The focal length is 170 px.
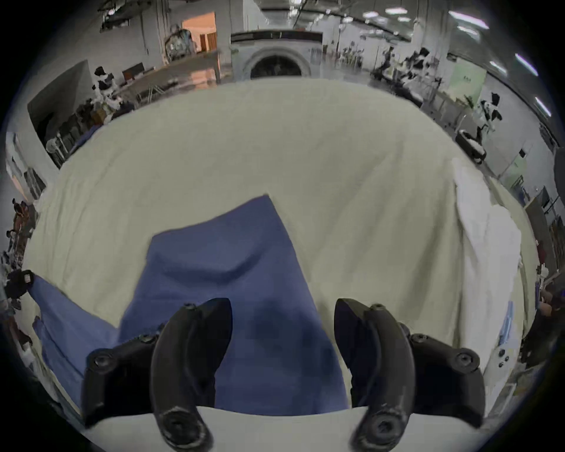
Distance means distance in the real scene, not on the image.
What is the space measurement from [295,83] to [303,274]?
1.864 feet

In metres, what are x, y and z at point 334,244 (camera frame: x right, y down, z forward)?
(0.047, 0.017, 0.147)

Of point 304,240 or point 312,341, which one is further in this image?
point 304,240

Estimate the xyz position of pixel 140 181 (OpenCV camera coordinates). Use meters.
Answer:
(-0.224, -0.071, 0.195)

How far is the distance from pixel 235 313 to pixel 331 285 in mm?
80

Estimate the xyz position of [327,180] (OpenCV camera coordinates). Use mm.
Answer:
(53, -53, 185)

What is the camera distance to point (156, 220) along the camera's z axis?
161 mm

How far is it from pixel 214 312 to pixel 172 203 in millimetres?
152

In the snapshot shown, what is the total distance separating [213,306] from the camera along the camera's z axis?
0.271ft

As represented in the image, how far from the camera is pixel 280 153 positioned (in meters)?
0.21

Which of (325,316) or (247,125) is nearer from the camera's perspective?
(325,316)

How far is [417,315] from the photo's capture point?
0.355ft

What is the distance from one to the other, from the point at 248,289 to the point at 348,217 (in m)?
0.12

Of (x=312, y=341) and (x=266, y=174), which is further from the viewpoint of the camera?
(x=266, y=174)

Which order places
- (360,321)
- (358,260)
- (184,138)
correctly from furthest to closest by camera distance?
(184,138) > (358,260) > (360,321)

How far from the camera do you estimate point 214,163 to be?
20.2 cm

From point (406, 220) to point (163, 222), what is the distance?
0.28 m

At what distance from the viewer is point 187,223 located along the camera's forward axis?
159 mm

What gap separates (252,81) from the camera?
0.45 meters

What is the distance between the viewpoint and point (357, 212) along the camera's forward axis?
0.534 feet

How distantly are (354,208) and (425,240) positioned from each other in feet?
0.32

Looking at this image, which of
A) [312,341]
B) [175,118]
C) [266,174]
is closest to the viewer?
[312,341]

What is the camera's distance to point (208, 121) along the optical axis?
0.887ft
